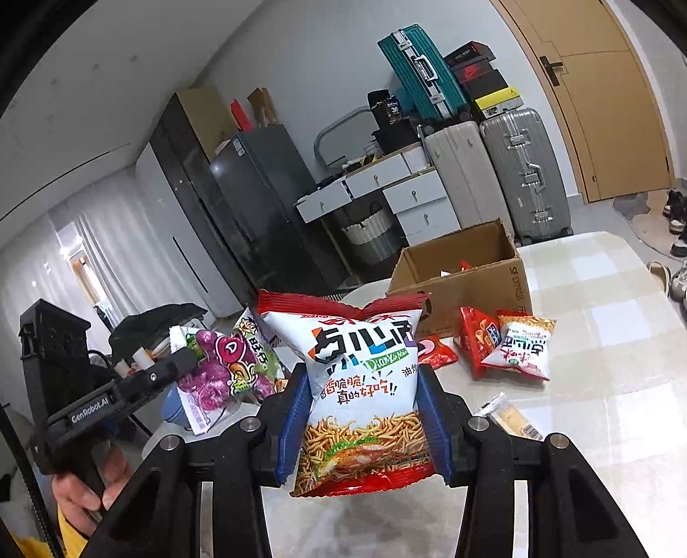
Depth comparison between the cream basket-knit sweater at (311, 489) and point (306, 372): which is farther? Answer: Not in view.
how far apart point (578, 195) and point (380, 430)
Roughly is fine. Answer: Approximately 234 centimeters.
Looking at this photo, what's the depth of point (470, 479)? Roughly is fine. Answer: Approximately 6 centimeters.
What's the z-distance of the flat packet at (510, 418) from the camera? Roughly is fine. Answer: Approximately 24 centimeters.
